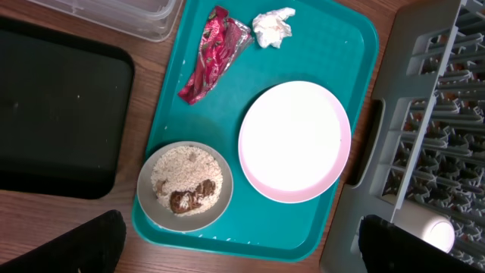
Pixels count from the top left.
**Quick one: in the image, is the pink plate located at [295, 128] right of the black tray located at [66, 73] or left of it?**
Right.

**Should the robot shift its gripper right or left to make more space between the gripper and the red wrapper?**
Right.

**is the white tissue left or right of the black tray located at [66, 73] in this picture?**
Right.

